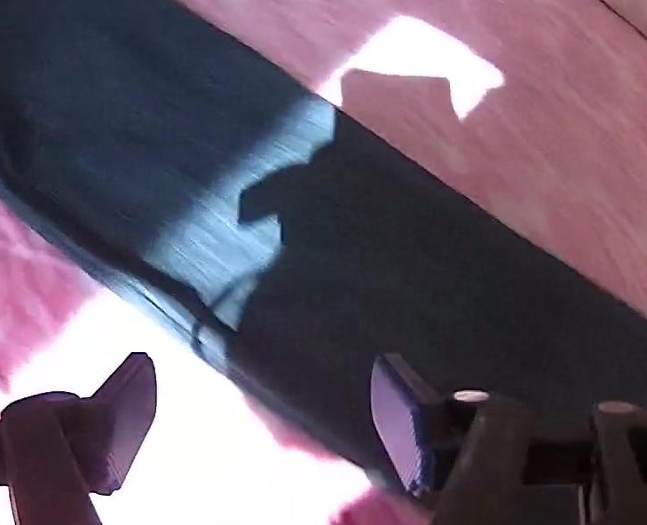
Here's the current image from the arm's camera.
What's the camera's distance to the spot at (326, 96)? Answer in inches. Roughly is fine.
18in.
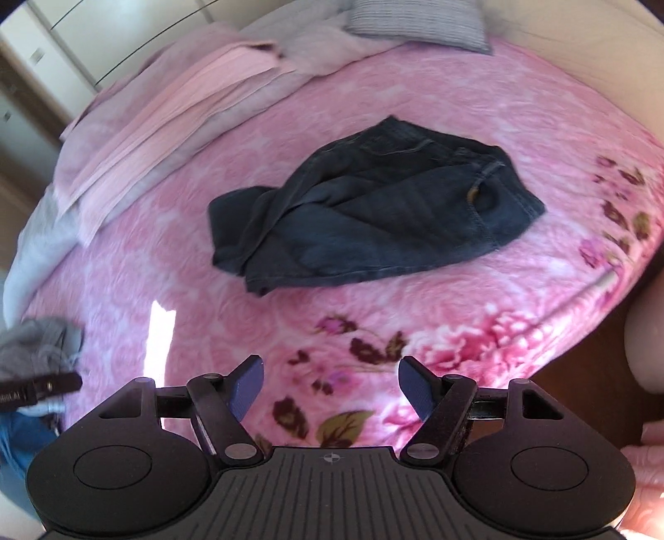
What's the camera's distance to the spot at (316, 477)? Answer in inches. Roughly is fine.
2in.
